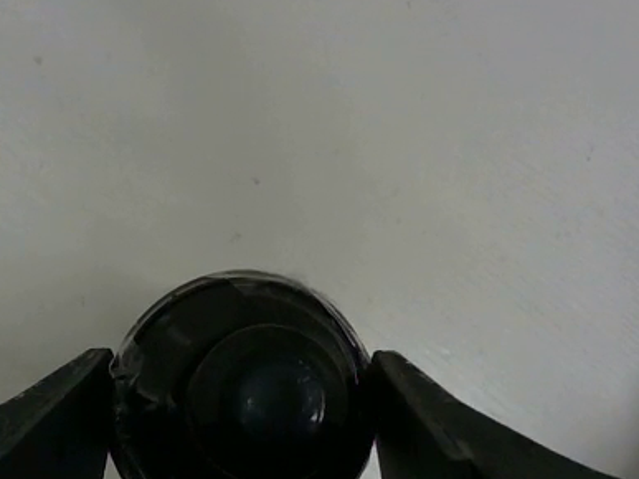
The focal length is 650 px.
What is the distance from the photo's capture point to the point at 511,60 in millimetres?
293

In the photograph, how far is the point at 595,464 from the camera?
0.26m

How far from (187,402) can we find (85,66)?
18.0 cm

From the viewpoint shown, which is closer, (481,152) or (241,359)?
(241,359)

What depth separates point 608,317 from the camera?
27.3 cm

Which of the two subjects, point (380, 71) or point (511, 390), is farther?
point (380, 71)

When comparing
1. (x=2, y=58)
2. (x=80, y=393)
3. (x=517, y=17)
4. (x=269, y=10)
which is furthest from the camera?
(x=517, y=17)

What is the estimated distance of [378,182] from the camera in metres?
0.27

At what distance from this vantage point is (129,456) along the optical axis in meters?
0.12

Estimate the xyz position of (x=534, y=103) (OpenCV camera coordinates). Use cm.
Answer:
(9.1, -5.8, 29.0)

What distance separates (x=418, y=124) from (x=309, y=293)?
15.3 centimetres

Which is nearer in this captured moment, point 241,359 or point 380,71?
point 241,359

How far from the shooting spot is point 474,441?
0.09m

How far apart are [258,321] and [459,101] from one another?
7.32 inches

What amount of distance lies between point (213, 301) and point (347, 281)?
128 mm

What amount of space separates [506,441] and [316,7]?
0.23 meters

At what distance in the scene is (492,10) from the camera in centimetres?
29.7

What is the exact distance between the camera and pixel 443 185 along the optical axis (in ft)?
0.89

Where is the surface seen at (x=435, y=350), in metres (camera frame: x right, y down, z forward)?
(0.045, 0.044, 0.254)

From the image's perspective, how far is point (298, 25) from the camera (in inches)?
10.88

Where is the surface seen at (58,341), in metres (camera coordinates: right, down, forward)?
(-0.095, 0.037, 0.226)

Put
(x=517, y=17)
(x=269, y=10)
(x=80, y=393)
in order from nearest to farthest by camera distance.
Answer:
(x=80, y=393)
(x=269, y=10)
(x=517, y=17)

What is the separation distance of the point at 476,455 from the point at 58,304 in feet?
0.61
